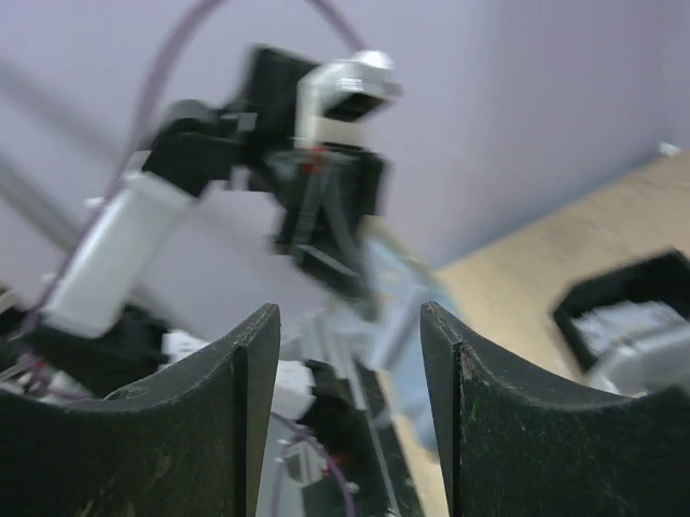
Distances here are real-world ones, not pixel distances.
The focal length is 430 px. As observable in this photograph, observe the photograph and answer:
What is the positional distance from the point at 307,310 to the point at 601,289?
539 mm

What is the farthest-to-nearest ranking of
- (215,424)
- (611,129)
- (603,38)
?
1. (611,129)
2. (603,38)
3. (215,424)

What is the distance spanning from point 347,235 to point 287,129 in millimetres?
107

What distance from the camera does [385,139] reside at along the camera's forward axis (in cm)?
71.8

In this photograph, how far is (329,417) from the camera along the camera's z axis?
583 mm

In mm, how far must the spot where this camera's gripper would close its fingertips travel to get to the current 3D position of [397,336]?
161

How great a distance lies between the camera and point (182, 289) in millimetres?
789

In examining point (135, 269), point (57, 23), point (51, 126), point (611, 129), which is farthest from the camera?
point (611, 129)

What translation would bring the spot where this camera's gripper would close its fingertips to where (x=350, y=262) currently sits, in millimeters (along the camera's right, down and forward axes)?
(0, -17, 162)

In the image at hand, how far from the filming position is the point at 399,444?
2.014 ft

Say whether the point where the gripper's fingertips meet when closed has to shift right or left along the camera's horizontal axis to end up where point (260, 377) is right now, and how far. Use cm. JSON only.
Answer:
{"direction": "left", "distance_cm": 2.4}

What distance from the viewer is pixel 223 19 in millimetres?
572

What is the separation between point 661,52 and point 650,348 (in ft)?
1.884

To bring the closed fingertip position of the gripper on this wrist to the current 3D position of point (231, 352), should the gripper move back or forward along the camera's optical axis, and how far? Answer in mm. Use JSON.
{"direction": "back", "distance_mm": 53}

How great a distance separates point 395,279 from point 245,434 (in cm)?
20.4

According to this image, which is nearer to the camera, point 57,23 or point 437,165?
point 57,23

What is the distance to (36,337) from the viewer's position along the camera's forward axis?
0.378m

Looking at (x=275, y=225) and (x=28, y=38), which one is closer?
(x=28, y=38)

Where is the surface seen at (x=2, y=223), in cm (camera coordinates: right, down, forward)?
(-53.1, -6.2, 63.5)

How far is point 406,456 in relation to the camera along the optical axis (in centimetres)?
59.8

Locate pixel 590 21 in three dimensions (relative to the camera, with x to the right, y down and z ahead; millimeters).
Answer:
(391, -400, 686)

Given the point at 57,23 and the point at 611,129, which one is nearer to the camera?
the point at 57,23

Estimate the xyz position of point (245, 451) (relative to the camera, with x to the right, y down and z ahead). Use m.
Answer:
(-0.025, 0.044, 0.099)

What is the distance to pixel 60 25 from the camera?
1.764 feet

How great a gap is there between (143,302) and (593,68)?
2.995ft

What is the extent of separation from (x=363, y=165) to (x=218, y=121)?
13.0 centimetres

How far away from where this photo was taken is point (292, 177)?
0.315m
